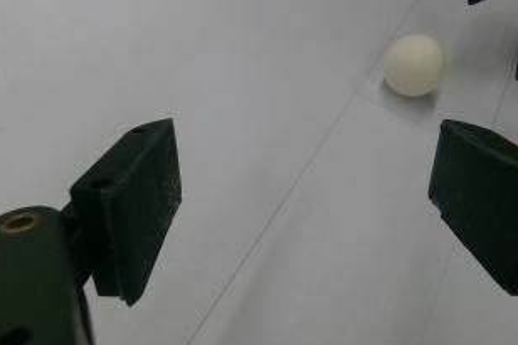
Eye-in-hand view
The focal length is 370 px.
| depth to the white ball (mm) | 227 |
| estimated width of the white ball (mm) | 37 |
